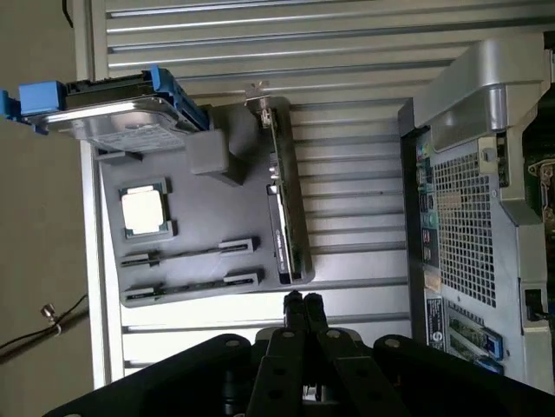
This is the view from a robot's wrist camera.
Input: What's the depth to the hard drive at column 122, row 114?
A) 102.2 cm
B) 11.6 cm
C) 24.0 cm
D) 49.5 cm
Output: C
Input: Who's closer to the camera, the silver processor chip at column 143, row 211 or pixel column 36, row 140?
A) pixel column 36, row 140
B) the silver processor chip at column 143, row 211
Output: B
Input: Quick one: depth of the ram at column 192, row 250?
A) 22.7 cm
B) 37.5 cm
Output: B
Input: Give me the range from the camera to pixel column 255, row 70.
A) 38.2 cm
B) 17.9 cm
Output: A
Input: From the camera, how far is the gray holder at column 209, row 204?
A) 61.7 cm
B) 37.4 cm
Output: B
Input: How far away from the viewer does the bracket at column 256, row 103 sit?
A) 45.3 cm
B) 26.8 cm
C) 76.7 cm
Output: B
